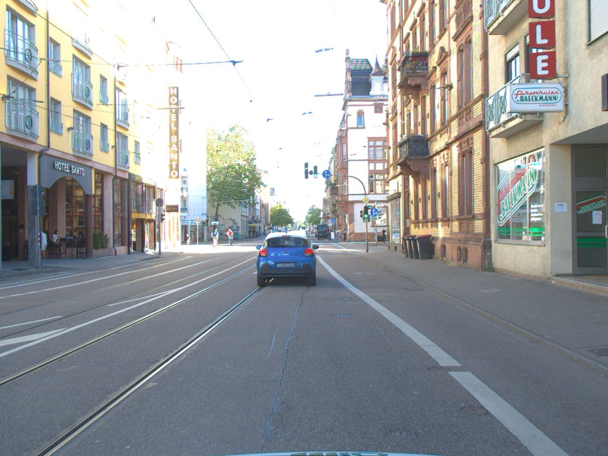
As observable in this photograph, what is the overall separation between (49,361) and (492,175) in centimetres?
1522

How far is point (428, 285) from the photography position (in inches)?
662

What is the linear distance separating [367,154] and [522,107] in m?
63.0

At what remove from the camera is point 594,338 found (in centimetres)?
824

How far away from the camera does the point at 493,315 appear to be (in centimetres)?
1088

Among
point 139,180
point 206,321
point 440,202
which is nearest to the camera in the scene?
point 206,321

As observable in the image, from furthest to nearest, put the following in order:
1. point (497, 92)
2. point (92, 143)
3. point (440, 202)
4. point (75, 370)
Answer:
point (92, 143) > point (440, 202) > point (497, 92) > point (75, 370)

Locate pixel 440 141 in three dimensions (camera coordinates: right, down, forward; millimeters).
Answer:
(5970, -3620, 26827)

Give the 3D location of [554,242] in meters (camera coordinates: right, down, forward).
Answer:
(6.02, 0.32, 14.72)

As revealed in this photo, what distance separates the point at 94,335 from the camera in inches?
375

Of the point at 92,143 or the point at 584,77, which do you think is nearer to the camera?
the point at 584,77

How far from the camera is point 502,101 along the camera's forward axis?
16667 millimetres

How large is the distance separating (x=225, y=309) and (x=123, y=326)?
257 centimetres

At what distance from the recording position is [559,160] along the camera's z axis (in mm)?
14698

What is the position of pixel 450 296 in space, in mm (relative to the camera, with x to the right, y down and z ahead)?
(3393, 1509, 14210)

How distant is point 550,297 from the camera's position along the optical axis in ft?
40.1

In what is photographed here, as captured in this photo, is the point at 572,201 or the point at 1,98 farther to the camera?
the point at 1,98

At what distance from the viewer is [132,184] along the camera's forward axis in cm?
4376

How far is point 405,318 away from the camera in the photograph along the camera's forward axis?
11.1 m

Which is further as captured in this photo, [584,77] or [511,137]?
[511,137]

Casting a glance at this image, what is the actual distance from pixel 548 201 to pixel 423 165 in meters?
14.4

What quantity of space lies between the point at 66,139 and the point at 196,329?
24.0 meters

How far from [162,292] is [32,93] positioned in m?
15.9
